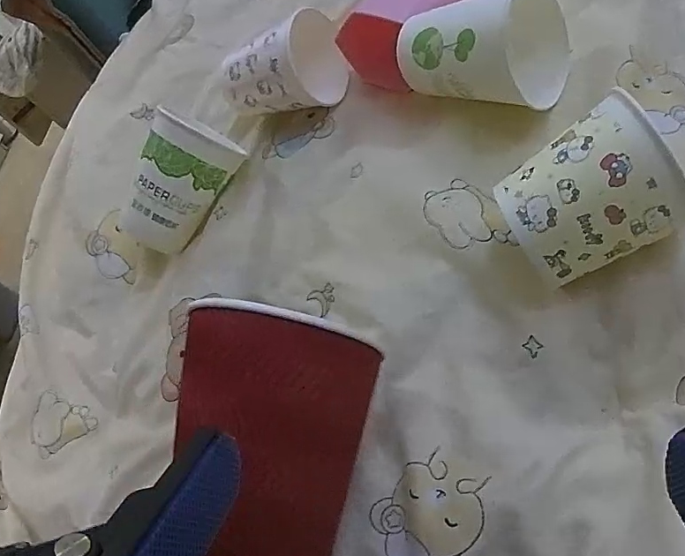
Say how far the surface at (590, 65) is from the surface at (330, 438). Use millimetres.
The distance is about 241 millimetres.

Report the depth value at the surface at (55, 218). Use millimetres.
Estimated at 417 millimetres.

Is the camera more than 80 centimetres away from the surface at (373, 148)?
Nope

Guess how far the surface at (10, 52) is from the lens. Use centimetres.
78.5 centimetres, roughly.

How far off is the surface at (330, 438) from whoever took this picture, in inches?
It's 7.6 inches away.

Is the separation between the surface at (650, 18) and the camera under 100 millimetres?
Nope

